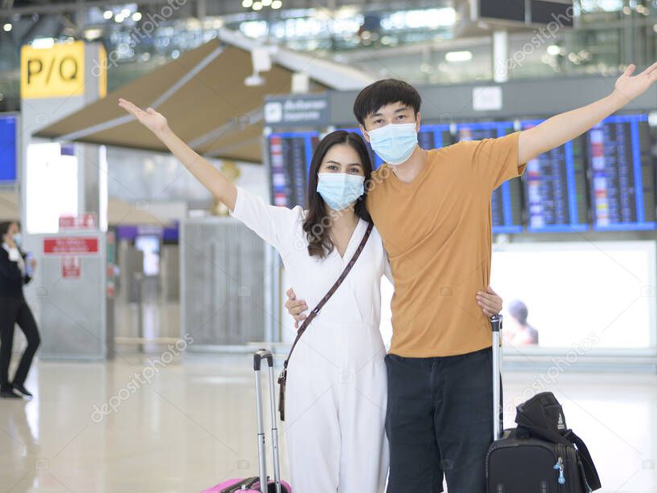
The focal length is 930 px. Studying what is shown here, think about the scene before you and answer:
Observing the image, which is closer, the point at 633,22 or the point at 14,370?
the point at 14,370

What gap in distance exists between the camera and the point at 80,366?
10513 millimetres

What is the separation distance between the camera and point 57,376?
9.52 m

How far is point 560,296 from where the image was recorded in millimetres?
8933

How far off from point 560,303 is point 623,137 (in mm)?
1679

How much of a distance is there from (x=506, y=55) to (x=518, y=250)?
82.6 inches

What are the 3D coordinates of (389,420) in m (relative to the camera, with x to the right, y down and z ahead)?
(0.17, 0.48, 2.57)

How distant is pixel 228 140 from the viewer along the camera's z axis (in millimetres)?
14115

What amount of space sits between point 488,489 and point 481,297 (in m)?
0.50

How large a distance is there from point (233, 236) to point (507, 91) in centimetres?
346

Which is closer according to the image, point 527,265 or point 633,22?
point 527,265

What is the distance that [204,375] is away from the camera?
365 inches

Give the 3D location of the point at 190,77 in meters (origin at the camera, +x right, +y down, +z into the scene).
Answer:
(-1.67, -2.04, 11.15)

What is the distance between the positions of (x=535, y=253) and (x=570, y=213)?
0.53 meters

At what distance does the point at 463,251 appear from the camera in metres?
2.53

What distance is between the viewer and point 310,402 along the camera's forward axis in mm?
2608

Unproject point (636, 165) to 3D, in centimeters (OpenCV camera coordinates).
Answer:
(291, -76, 885)

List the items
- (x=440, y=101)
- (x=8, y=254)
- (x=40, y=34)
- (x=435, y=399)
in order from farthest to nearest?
(x=40, y=34)
(x=440, y=101)
(x=8, y=254)
(x=435, y=399)

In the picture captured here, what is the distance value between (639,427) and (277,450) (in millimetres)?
3996

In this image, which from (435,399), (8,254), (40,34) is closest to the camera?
(435,399)

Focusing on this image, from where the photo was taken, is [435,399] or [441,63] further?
[441,63]

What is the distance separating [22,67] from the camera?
12.9 metres

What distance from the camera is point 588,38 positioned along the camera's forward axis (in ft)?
65.3
